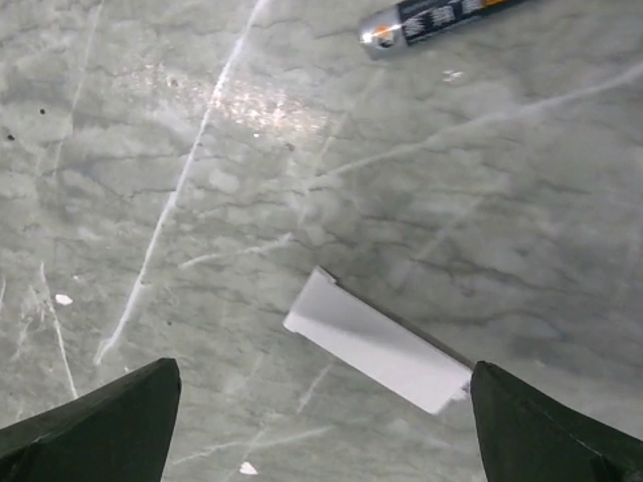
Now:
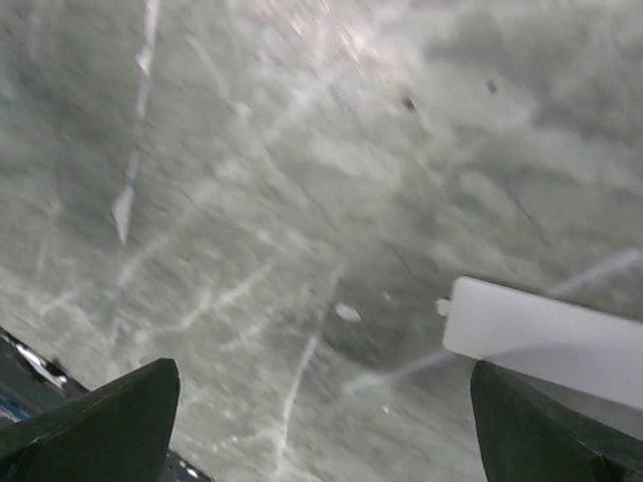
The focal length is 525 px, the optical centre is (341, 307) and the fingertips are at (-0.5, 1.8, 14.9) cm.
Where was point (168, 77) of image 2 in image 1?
out of view
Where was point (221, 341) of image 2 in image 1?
[10, 354]
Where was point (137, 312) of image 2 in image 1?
out of view
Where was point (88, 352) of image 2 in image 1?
out of view
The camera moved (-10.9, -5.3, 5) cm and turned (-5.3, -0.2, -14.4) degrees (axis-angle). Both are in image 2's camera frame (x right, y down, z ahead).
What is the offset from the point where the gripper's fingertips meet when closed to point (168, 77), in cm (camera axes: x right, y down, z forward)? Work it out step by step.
Same point in image 1: out of view, so can't triangulate
Depth ~ 14.6 cm
Right of the camera = (x - centre x) * depth / focal length = (168 - 341) * 14.6 / 525 = -4.8 cm
Down from the camera = (y - centre y) * depth / focal length = (77 - 307) * 14.6 / 525 = -6.4 cm
Offset = (right, down, depth) - fingertips = (-4.8, -6.4, 14.6) - (-0.5, 1.8, 14.9) = (-4.3, -8.2, -0.3) cm
Would the fingertips close on that exact spot? no
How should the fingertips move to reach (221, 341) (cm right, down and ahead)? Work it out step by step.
Same point in image 1: (10, 354)
Lens distortion: small
Without the rotation = (10, 354) rotated by (5.3, 0.2, 14.4) degrees = (16, 222)
Shift in x = 16 - 221 = -205 px
Pixels from centre = 16 - 341 = -325 px
Depth = (focal length * move right - pixels from centre * move ahead) / shift = (525 * (-10.9) - (-325) * 5) / (-205) = (-5722.5 - (-1625)) / (-205) = -4097.5 / (-205) = 20.0 cm
Right of the camera = (x - centre x) * depth / focal length = (221 - 341) * 20.0 / 525 = -4.6 cm
Down from the camera = (y - centre y) * depth / focal length = (341 - 307) * 20.0 / 525 = 1.3 cm
Offset = (right, down, depth) - fingertips = (-4.6, 1.3, 20.0) - (-0.5, 1.8, 14.9) = (-4.1, -0.5, 5.1) cm
Would the fingertips close on that exact spot? no
